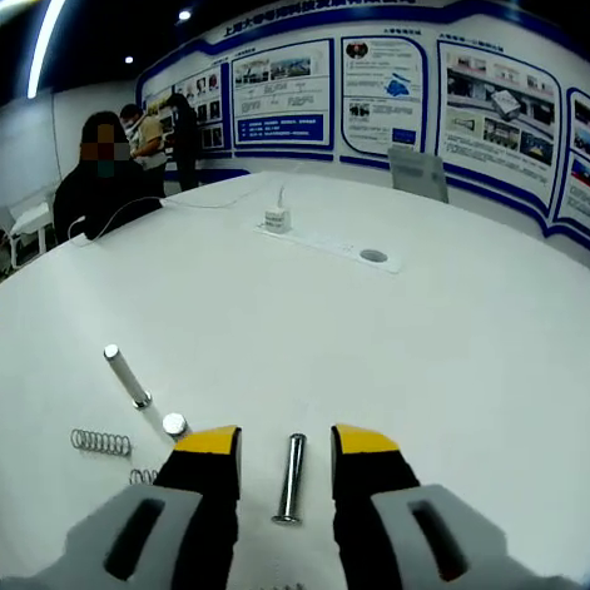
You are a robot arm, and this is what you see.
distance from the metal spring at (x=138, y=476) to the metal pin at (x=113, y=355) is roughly 0.083m
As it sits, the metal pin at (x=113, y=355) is 0.057m tall.
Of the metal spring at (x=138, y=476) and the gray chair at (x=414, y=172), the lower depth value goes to the metal spring.
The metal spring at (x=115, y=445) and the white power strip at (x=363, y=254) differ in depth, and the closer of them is the metal spring.
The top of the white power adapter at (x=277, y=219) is 0.042m above the table.
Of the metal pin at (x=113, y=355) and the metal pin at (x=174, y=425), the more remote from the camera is the metal pin at (x=113, y=355).
